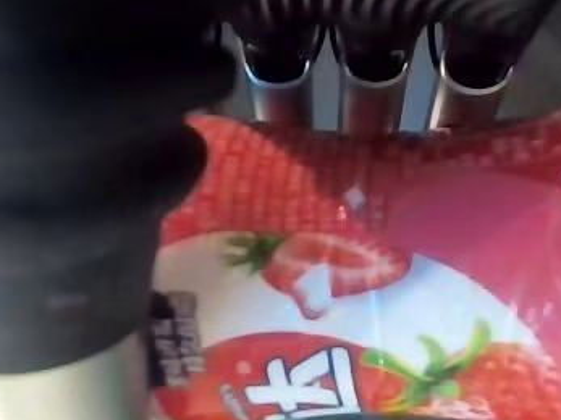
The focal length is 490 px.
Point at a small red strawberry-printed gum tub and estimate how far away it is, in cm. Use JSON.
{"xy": [480, 277], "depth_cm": 8.3}
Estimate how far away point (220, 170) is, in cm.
9.2
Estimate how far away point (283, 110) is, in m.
0.133
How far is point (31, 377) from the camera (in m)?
0.063
